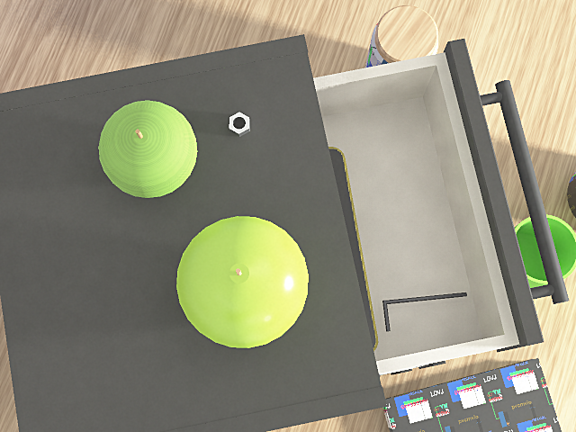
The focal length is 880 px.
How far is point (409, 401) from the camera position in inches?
35.79

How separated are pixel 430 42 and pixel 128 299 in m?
0.46

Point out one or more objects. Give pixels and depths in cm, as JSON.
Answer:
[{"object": "nut", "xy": [237, 118], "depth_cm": 56.8}]

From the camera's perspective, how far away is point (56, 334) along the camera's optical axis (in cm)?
54.5

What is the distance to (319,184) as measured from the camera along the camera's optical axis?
563 mm

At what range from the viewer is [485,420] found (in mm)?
905

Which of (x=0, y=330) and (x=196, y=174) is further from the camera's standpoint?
(x=0, y=330)

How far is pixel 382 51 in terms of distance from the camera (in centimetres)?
86.3

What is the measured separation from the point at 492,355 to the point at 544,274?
105mm

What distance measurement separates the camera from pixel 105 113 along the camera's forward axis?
57.4 centimetres

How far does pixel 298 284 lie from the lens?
49.4cm

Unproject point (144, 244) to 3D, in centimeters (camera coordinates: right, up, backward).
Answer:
(-9.1, -1.8, -55.6)

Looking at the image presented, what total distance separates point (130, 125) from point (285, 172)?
0.11 m

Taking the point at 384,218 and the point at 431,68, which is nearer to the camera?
the point at 431,68

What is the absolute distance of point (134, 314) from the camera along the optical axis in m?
0.55

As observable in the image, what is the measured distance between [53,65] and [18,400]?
1.855 feet

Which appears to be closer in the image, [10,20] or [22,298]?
[22,298]

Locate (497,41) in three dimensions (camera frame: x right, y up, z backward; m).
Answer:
(0.242, 0.202, -1.014)
